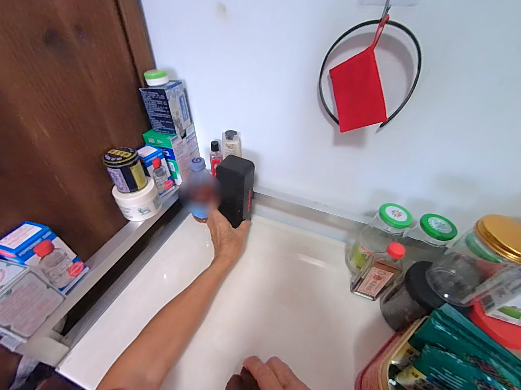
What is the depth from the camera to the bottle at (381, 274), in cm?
38.3
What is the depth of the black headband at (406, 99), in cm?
31.9
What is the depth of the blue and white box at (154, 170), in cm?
44.6
